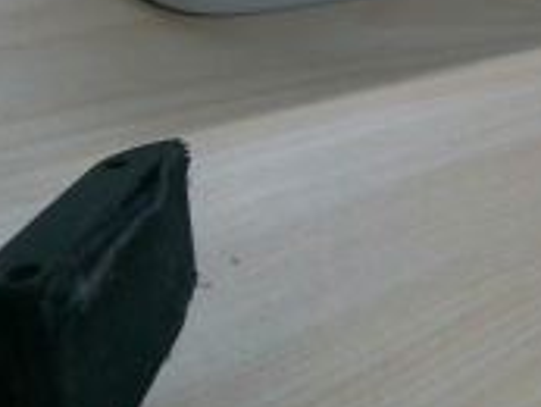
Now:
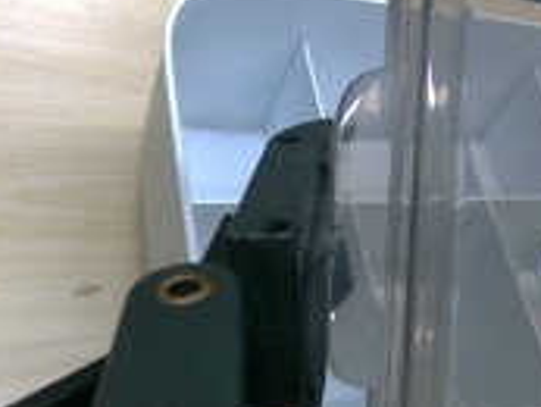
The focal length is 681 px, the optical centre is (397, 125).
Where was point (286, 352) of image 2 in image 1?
on the gripper
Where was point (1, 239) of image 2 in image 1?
out of view
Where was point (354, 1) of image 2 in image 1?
out of view
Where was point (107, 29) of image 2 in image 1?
out of view
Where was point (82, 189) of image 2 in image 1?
out of view
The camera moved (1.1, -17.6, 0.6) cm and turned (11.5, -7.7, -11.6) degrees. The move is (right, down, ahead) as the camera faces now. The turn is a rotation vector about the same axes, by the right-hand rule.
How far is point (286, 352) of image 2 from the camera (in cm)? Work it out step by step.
Match in image 1: it moves with the camera, so can't triangulate
Depth: about 7.3 cm
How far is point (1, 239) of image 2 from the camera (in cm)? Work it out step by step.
Match in image 1: out of view, so can't triangulate
Depth: about 23.1 cm
